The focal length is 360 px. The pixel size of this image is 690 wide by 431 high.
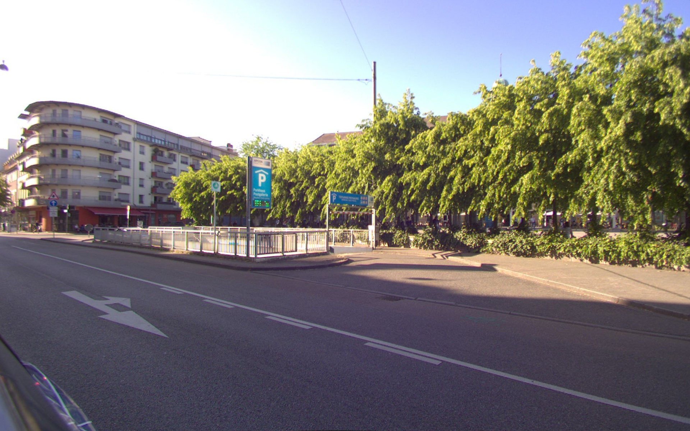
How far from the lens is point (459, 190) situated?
15711 mm

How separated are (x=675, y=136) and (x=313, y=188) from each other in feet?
66.0

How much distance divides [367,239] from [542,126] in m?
9.94

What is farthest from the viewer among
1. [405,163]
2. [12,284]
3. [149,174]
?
[149,174]

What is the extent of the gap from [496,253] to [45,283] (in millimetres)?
15499

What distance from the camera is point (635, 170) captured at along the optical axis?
34.5ft

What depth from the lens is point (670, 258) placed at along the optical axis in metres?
10.6

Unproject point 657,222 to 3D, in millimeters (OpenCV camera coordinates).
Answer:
(9490, 250, 10702)

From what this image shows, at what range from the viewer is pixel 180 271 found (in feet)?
38.9

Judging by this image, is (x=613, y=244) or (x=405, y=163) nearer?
(x=613, y=244)

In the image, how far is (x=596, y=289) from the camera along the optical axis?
7904 millimetres

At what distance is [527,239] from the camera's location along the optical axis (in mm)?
14050

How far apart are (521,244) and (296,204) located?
18.0m

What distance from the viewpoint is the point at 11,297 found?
7.22m

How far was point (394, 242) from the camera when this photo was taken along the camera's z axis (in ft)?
67.0

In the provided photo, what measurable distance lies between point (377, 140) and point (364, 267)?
9402 millimetres

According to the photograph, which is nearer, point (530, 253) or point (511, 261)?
point (511, 261)

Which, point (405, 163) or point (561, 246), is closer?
point (561, 246)

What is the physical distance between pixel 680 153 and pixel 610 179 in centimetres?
167

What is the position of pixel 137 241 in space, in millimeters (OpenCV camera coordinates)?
(-11664, 1554, 20642)

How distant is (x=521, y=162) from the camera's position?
12933 mm

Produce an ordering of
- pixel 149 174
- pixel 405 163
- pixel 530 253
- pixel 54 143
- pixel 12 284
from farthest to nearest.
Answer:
1. pixel 149 174
2. pixel 54 143
3. pixel 405 163
4. pixel 530 253
5. pixel 12 284

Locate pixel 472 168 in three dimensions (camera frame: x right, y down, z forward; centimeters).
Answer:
(589, -196, 1586)
